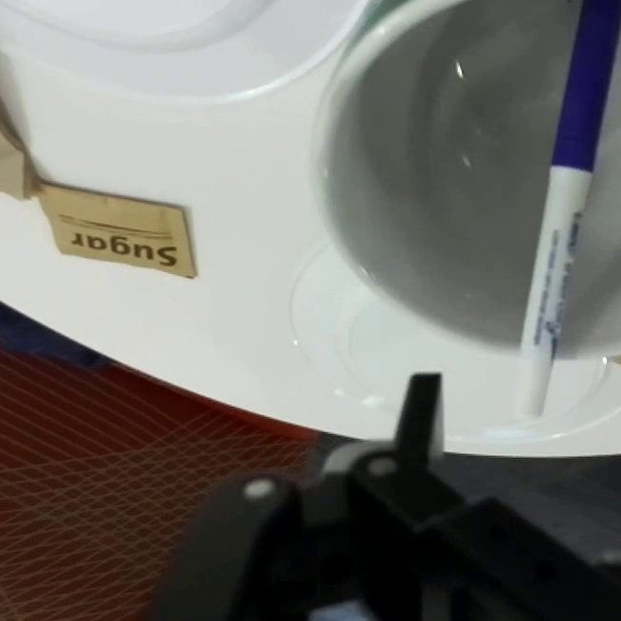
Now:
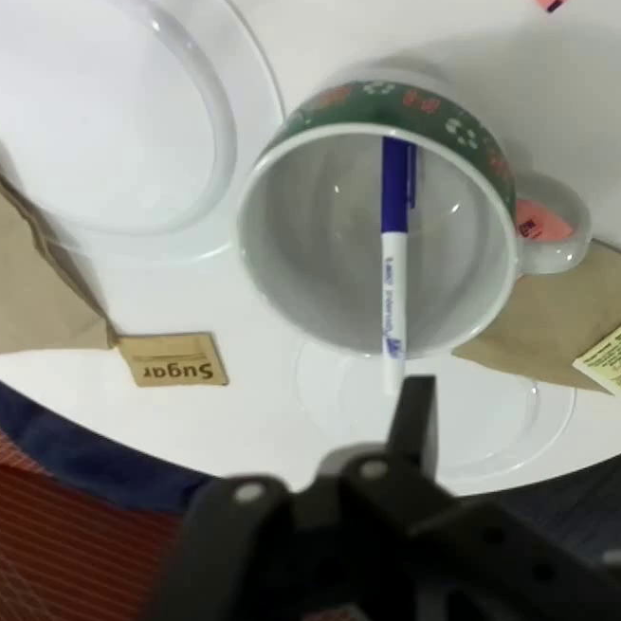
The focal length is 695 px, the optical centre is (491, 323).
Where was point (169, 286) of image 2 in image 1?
[134, 131]
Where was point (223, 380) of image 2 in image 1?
[189, 272]
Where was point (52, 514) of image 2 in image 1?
out of view
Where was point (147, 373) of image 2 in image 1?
[78, 240]
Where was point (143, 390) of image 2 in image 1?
[68, 258]
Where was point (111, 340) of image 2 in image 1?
[29, 187]
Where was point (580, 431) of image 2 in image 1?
out of view
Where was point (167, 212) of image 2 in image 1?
[157, 19]
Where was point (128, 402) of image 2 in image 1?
[45, 270]
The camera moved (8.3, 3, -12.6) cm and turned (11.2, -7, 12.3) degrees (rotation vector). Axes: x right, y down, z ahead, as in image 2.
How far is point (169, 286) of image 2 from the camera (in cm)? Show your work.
In image 1: (134, 131)
Lens distortion: small
Without the rotation = (134, 131) rotated by (-11.2, 7, -12.3) degrees = (226, 342)
Disparity in x = 226 − 169 = 57 px
Pixels from centre = 226 − 491 = -265 px
Depth = (focal length × move right − pixels from centre × move ahead) / disparity = (695 × 8.3 − (-265) × (-12.6)) / 57 = (5768.5 − 3339) / 57 = 2429.5 / 57 = 42.6 cm
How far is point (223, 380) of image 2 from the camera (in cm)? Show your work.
In image 1: (189, 272)
Lens distortion: small
Without the rotation = (189, 272) rotated by (-11.2, 7, -12.3) degrees = (292, 462)
Disparity in y = 462 − 380 = 82 px
Pixels from centre = 462 − 323 = 139 px
Depth = (focal length × move down − pixels from centre × move ahead) / disparity = (695 × 3 − 139 × (-12.6)) / 82 = (2085 − (-1751.4)) / 82 = 3836.4 / 82 = 46.8 cm
